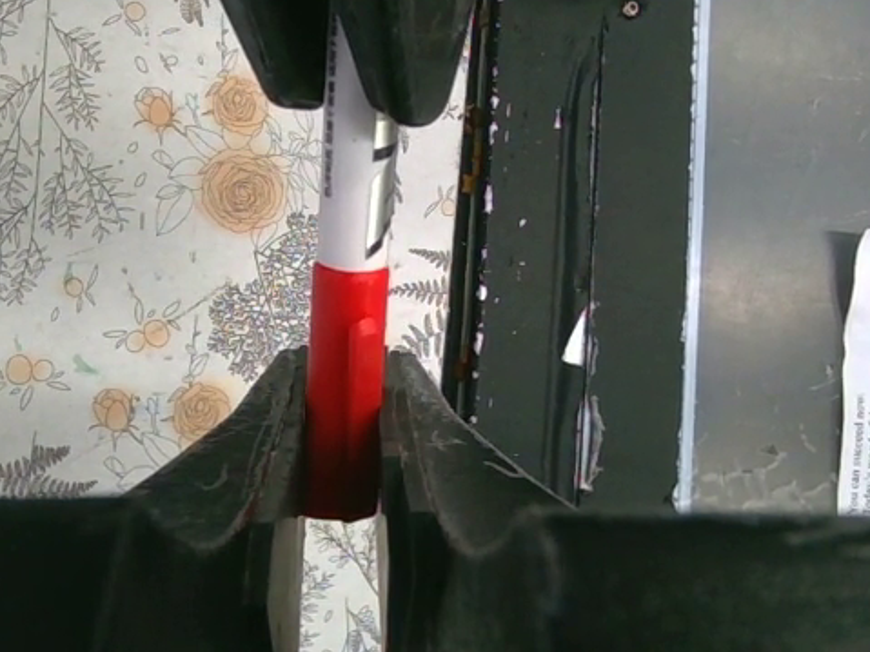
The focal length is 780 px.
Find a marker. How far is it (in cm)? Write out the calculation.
Location: (346, 358)
Edges: (314, 267), (387, 271)
Size in the image = sqrt((387 - 314)^2 + (271 - 267)^2) = 73 px
True size ≈ 1.0 cm
Distance = focal length * true size / size in the image = 780 * 1.0 / 73 = 10.7 cm
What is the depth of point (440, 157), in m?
0.398
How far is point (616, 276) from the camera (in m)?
0.415
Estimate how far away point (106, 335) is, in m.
0.353
